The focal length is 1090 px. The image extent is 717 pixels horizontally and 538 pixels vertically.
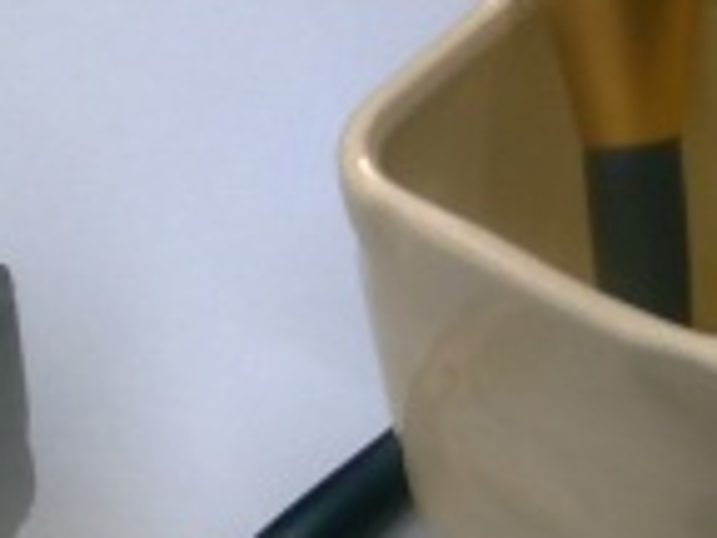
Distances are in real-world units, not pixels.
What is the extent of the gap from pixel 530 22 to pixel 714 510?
3.43 inches

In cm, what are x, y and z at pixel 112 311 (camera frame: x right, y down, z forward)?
(-6.6, 1.1, 30.0)

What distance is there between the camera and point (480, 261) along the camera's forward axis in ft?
0.47

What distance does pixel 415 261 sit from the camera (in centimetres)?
15.4

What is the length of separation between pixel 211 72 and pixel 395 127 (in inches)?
8.54

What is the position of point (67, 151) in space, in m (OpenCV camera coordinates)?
(-0.093, -0.038, 0.354)

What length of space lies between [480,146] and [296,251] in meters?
0.12

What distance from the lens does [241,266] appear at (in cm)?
30.4

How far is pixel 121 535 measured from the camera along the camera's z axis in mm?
250

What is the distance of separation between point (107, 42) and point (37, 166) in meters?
0.07

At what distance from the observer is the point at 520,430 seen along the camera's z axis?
0.535 ft

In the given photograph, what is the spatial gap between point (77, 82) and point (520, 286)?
276 millimetres

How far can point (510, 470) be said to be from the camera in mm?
175

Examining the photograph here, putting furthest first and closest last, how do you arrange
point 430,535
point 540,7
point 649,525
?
point 430,535 > point 540,7 > point 649,525

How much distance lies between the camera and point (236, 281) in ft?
0.98

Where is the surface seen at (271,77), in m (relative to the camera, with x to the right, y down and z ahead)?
(-0.028, -0.064, 0.364)

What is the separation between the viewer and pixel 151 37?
1.288 ft

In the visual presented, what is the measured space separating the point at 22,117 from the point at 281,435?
0.558 feet

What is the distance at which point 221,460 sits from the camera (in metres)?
0.26

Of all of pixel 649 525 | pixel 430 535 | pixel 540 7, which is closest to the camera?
pixel 649 525

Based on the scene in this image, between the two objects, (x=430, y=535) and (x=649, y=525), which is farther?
(x=430, y=535)

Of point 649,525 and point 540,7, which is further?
point 540,7
